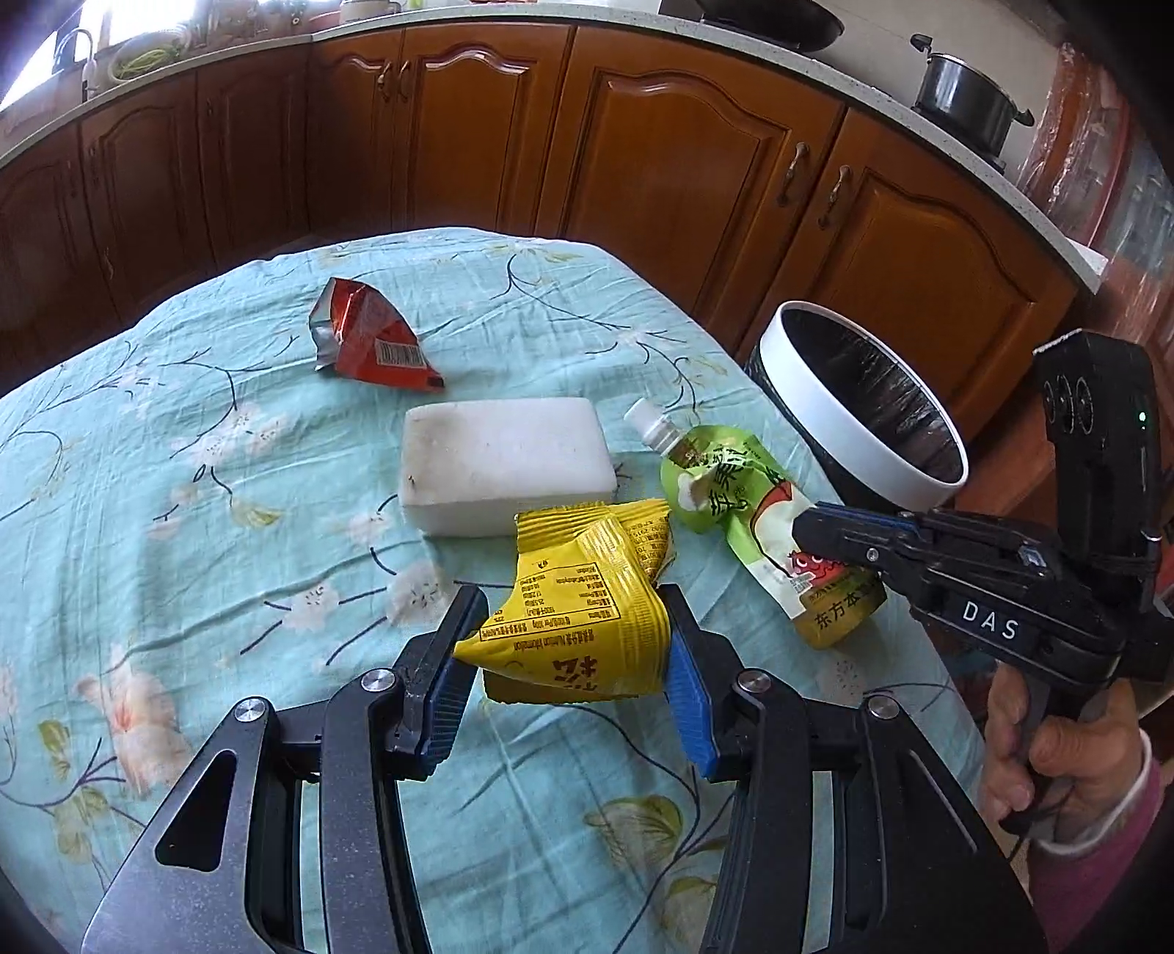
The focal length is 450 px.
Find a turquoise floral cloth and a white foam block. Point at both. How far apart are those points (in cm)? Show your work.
Turquoise floral cloth: pixel (184, 454), depth ≈ 16.9 cm
White foam block: pixel (506, 461), depth ≈ 16.5 cm
Difference in the image plane ≈ 17.1 cm
Depth difference = 16.9 − 16.5 = 0.4 cm
Distance = √(difference in the image plane² + depth difference²) = √(17.1² + 0.4²) = 17.1 cm
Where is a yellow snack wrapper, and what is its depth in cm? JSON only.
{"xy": [587, 609], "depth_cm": 10.0}
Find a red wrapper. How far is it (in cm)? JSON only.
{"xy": [371, 337], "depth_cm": 19.9}
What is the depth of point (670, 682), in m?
0.097
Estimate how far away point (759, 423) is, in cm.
25.6
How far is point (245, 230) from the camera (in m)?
0.976
